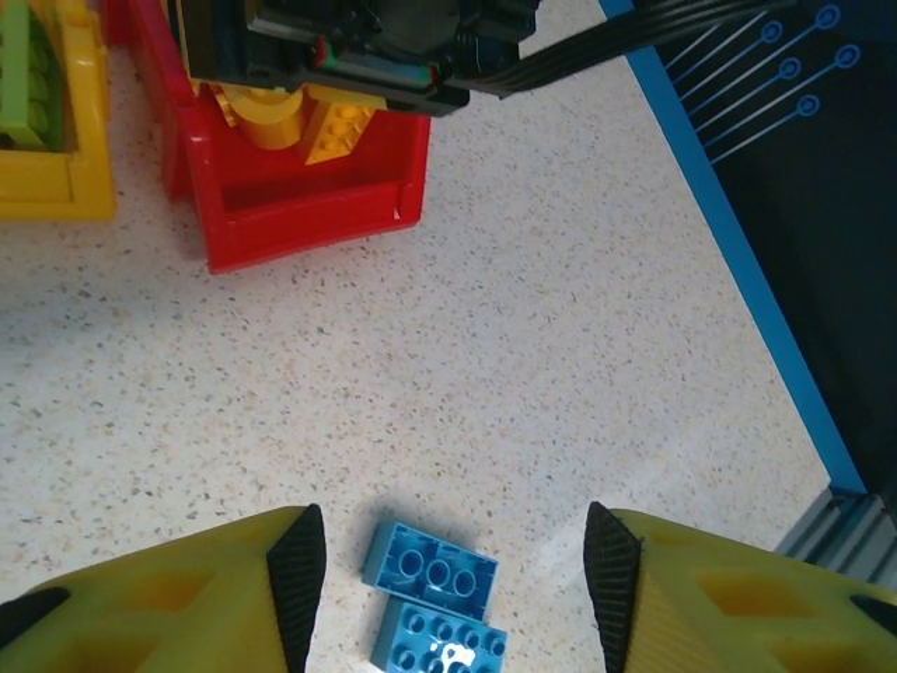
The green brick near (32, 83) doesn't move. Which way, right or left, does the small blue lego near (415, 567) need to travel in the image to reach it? Left.
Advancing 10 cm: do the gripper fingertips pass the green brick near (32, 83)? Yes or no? No.
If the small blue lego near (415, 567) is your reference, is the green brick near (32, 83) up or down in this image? Up.
